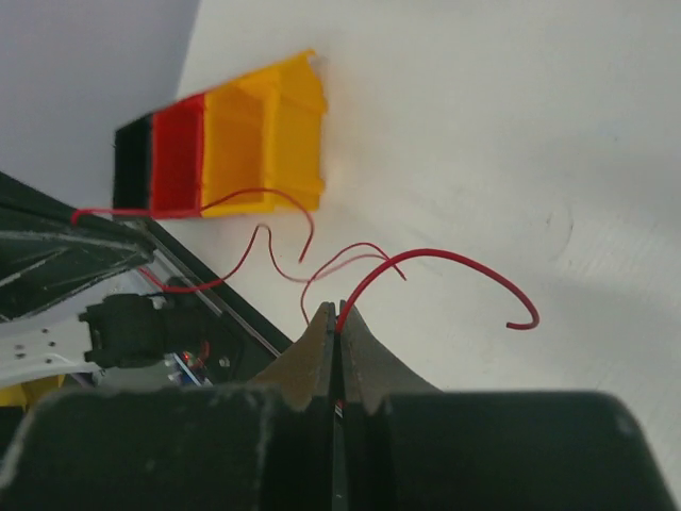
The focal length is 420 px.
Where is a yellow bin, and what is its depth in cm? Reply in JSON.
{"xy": [270, 151], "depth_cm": 39.9}
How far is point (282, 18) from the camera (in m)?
0.526
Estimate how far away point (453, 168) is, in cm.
37.9
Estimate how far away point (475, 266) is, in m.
0.357
